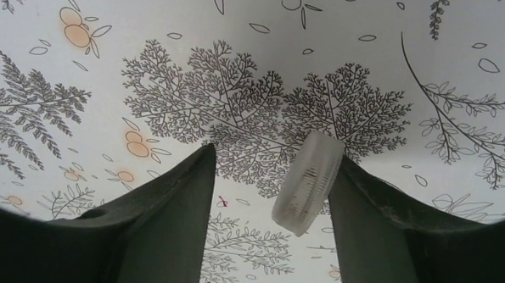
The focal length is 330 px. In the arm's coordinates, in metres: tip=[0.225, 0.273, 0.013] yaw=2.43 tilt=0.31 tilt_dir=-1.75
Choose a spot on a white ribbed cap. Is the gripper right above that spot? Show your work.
White ribbed cap: pixel (308, 182)
Where the gripper would land: (270, 148)
Offset right in the picture ≈ 0.018 m
Offset up in the picture ≈ 0.008 m (measured parallel to the ground, though from here the point appears below the landing spot)
Picture right, in the arm's axes = (cos(yaw), sin(yaw)) = (cos(2.43), sin(2.43)) = (-0.757, 0.653)
Picture up, in the arm's axes = (-sin(yaw), cos(yaw)) = (-0.653, -0.757)
Move = offset right * picture right + offset up * picture up = 0.018 * (-0.757, 0.653) + 0.008 * (-0.653, -0.757) = (-0.019, 0.006) m
Goal = tip + move = (0.225, 0.273) + (-0.019, 0.006) = (0.206, 0.279) m
Length of the move = sqrt((-0.019)^2 + 0.006^2) = 0.01992 m
Lined up (within 0.02 m)? 0.01992 < 0.02, so yes
